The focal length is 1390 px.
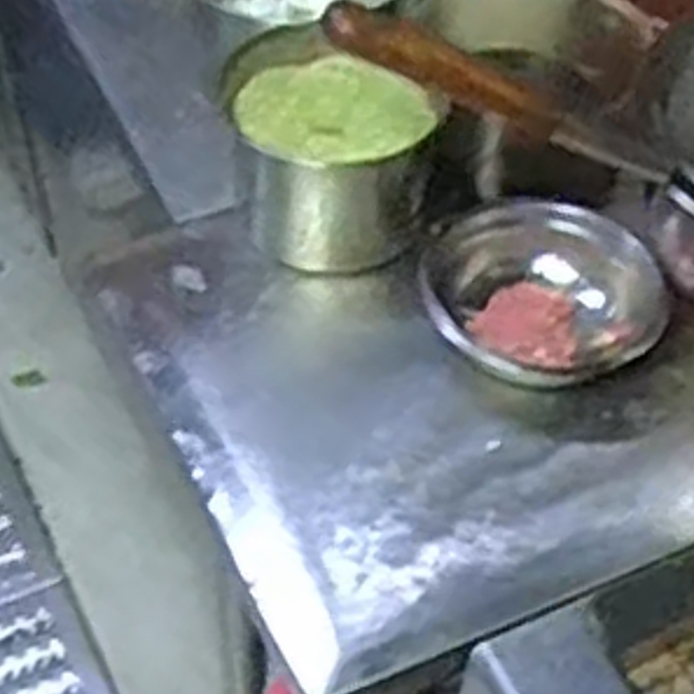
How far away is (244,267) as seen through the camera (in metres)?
0.98

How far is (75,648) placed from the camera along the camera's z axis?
1624 mm

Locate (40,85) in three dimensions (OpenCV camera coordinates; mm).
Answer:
(-403, -344, 1884)

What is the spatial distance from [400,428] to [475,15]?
0.37m

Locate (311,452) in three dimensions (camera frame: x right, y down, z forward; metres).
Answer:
(-0.022, 0.066, 0.874)

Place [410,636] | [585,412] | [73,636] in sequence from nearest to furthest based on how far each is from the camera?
[410,636], [585,412], [73,636]

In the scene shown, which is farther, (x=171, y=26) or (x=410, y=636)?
(x=171, y=26)

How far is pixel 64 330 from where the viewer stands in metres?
1.81

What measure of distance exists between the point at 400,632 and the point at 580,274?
0.29 meters

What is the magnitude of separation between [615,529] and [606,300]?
16.4 cm

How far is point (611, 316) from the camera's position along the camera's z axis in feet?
3.04

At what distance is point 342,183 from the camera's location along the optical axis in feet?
3.18

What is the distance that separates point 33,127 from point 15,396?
375mm

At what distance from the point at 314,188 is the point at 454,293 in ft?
0.39

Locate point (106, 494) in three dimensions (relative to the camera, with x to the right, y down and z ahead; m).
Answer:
(-0.296, 0.182, 1.722)

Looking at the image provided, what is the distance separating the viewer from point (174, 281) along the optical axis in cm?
97.4

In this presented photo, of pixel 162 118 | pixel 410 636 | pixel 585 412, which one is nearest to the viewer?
pixel 410 636

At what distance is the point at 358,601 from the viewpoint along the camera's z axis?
79.9 cm

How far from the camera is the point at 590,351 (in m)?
0.92

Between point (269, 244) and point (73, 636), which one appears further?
point (73, 636)

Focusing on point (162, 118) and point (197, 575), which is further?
point (197, 575)

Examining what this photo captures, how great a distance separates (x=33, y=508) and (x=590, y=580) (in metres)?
1.05

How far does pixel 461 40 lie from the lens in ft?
3.59
